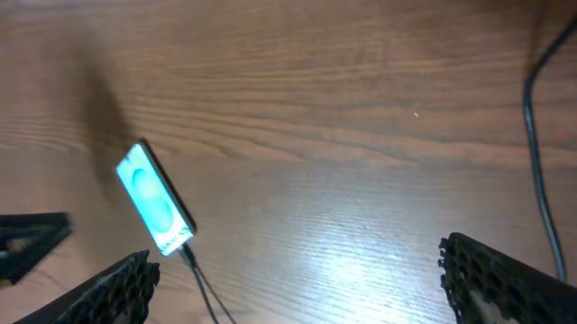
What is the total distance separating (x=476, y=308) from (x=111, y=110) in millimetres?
464

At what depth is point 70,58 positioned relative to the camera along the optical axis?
1.452 ft

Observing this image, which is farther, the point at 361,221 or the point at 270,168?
the point at 270,168

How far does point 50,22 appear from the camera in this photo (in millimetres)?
457

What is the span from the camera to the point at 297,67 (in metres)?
0.289

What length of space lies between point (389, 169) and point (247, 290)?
21.4 cm

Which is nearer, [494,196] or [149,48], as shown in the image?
[494,196]

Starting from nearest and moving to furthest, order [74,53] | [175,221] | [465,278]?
[465,278] < [175,221] < [74,53]

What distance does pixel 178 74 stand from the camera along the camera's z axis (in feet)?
1.161

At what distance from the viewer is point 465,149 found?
9.21 inches

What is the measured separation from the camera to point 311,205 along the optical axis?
0.970 feet

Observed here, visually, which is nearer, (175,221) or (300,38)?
(300,38)

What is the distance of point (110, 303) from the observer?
0.077m

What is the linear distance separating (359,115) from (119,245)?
1.293 feet

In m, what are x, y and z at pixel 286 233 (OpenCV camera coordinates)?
(0.001, 0.078, 0.311)

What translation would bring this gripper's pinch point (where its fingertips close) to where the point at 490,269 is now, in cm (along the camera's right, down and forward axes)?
(5.0, -0.8, -2.4)

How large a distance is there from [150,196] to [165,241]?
0.062 metres

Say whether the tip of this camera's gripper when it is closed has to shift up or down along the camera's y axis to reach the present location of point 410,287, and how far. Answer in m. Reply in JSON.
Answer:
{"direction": "down", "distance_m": 0.080}

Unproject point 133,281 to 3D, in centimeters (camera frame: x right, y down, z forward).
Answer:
(-4.6, 3.7, 8.8)

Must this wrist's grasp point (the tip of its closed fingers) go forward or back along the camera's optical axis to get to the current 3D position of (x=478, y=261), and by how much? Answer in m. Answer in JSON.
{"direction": "back", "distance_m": 0.019}

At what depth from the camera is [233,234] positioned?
34.1 centimetres

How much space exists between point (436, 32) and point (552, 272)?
0.668ft

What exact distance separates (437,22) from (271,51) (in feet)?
0.497

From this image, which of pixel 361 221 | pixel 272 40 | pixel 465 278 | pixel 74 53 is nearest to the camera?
pixel 465 278

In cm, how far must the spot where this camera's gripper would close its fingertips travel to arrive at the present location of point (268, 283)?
25.4

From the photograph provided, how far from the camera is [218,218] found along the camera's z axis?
348 mm

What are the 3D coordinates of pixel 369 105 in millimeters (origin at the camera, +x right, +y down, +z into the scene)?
(75, -49, 263)
